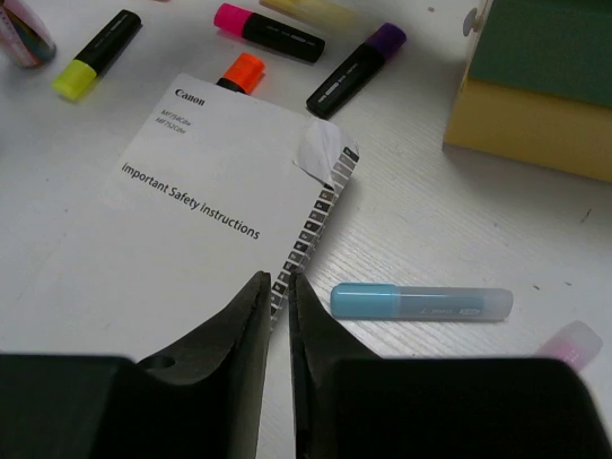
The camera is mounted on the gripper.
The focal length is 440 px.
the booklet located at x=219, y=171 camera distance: 33 centimetres
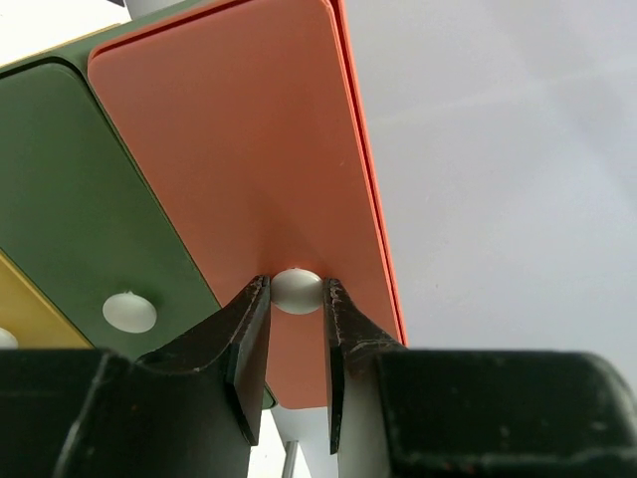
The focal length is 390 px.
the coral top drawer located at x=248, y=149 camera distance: 12 centimetres
